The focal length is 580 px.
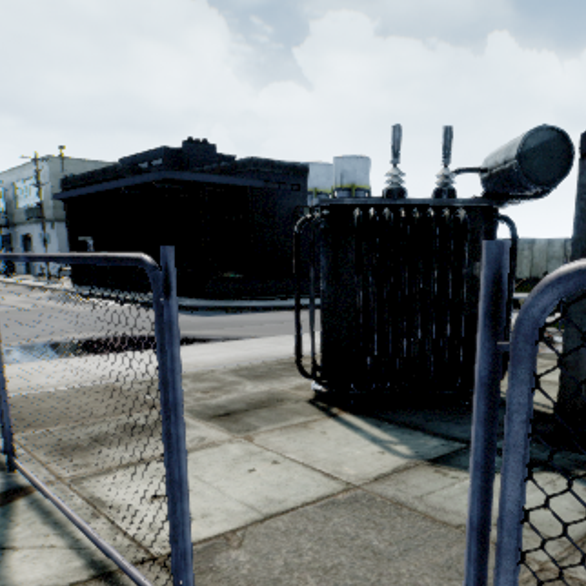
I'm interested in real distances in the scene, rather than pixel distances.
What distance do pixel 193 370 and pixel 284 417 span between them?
3.91 meters

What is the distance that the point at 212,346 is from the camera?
47.0 ft

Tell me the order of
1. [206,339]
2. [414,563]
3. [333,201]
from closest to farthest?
[414,563], [333,201], [206,339]

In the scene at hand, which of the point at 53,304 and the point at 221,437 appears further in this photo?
the point at 53,304

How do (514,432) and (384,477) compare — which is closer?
(514,432)

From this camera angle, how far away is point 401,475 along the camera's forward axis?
561 cm

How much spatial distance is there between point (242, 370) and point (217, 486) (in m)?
5.86

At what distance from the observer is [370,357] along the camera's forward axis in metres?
8.00

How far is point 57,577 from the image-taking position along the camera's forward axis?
3911 mm

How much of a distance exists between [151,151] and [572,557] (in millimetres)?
39305

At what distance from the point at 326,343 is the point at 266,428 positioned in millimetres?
1930

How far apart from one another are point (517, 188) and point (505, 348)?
771cm

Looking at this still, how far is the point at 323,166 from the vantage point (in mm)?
70400

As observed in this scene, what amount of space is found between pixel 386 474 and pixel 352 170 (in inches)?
2427

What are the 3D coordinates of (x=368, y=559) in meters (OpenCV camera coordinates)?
(0.56, 1.96, 3.98)

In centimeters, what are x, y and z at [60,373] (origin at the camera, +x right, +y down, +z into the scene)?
(-425, 158, 1115)

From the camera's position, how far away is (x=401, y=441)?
673 centimetres

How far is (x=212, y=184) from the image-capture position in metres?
32.5

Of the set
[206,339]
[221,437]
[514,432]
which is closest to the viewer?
[514,432]

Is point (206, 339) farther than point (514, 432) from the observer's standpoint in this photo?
Yes

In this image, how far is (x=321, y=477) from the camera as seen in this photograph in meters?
5.63

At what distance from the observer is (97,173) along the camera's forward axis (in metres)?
38.6

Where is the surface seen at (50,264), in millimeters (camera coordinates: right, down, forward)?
(-21437, -2010, 55628)
